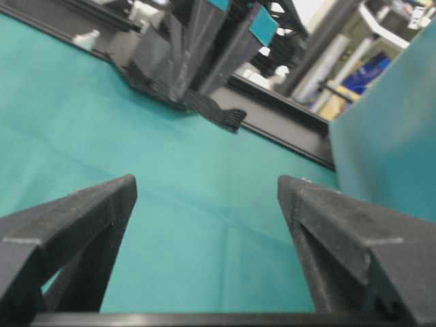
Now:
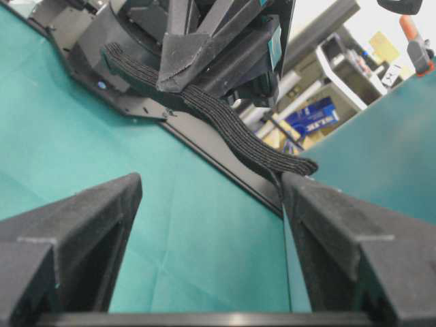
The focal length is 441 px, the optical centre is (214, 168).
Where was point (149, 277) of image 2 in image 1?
[221, 230]
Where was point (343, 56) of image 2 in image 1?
[387, 8]
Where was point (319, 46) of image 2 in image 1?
[362, 3]
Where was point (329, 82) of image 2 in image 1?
[378, 37]
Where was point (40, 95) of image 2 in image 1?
[112, 107]
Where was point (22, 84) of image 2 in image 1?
[97, 102]
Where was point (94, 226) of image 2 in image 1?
on the gripper
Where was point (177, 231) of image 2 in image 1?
[239, 193]
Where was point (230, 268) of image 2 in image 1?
hidden
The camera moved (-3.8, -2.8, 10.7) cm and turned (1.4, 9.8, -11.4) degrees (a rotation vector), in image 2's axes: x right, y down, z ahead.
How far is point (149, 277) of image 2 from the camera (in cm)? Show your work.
Match in image 1: (221, 230)
Lens distortion: small
Corrected for the turn = (221, 230) rotated by (-1.4, -9.8, 11.4) degrees = (132, 235)
Parallax in y = 235 − 277 = -42 px
Pixels from centre = 235 − 168 = 67 px
Depth = (focal length × move down − pixels from centre × move ahead) / parallax = (441 × (-2.8) − 67 × 10.7) / (-42) = (-1234.8 − 716.9) / (-42) = -1951.7 / (-42) = 46.5 cm
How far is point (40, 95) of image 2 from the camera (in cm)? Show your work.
Match in image 1: (112, 107)
Lens distortion: small
Corrected for the turn = (112, 107) rotated by (-1.4, -9.8, 11.4) degrees = (44, 87)
Parallax in y = 87 − 95 = -8 px, too small to triangulate
Depth by eye ≈ 51.0 cm
